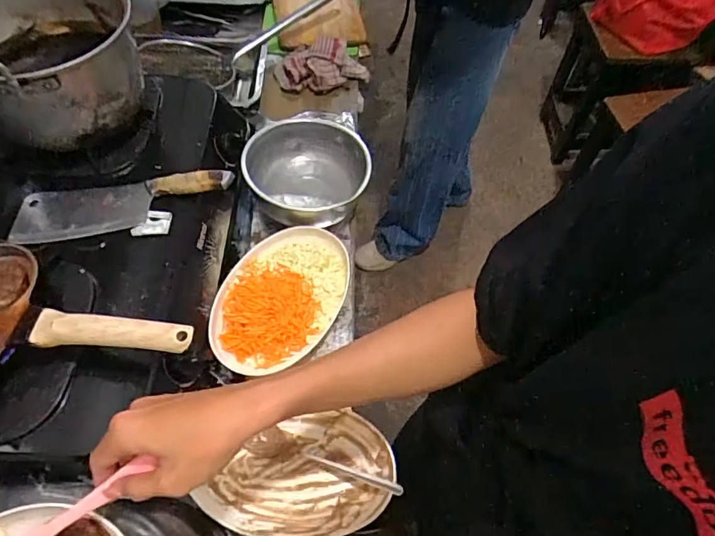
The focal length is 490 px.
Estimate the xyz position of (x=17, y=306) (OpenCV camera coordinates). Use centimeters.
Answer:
(-35.5, 4.0, 50.6)

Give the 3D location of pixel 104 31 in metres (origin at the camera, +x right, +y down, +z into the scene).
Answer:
(-0.351, -0.329, 0.674)

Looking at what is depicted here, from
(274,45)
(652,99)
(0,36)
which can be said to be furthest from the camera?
(652,99)

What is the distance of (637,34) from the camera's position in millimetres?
1424

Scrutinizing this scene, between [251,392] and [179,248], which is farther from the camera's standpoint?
[179,248]

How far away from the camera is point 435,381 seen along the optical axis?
0.417 m

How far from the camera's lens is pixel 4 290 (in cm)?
52.5

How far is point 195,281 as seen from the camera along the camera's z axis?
24.67 inches

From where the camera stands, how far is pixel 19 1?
63.2 cm

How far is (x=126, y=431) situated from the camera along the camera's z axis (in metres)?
0.333

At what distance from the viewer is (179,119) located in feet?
2.415

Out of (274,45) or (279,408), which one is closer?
(279,408)

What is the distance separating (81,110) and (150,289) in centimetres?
22.8

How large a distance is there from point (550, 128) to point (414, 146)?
28.63 inches

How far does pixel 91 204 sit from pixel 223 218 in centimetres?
16.7

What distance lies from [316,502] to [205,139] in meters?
0.542

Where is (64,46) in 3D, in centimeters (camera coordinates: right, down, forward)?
(-40.7, -30.8, 67.3)

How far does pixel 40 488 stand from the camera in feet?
1.841

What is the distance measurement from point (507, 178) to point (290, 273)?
49.64 inches

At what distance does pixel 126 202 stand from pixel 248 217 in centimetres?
17.6

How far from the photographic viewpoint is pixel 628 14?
4.511 feet

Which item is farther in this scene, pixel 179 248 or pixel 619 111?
pixel 619 111

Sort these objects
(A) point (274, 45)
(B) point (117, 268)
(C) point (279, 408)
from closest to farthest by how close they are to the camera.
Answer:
(C) point (279, 408)
(B) point (117, 268)
(A) point (274, 45)
